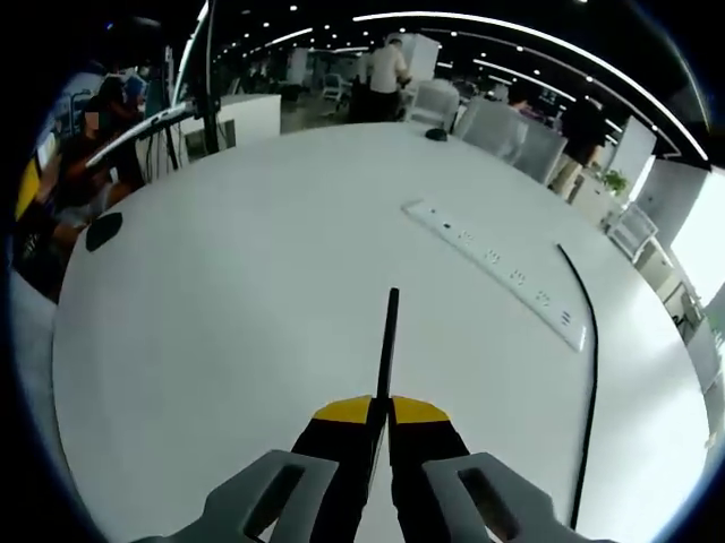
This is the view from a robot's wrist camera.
Question: What depth does the camera see the point at [249, 195] at, in centimeters?
Answer: Maybe 30.1 centimetres.

Question: Estimate depth: the point at [421, 238]. Give it in centimeters.
Answer: Roughly 28.1 centimetres from the viewpoint.

Question: What distance separates the point at [421, 238] from the point at [489, 424], in centimeters?
Answer: Somewhere around 21.4 centimetres.

Question: If I'm looking through this camera, how far away is the point at [440, 102], in centimeters?
Answer: It's 186.7 centimetres away.

Question: The point at [512, 352]: less than 12 centimetres from camera?
Answer: No

Question: how far past the point at [489, 424] is the point at [237, 119], depth-wise
Give it in centimeters.
Answer: 111.6 centimetres farther.

Question: Tell me how far into the scene the point at [510, 424] sits, measured from the camera. Give it in centimeters.
Answer: 14.5 centimetres from the camera.

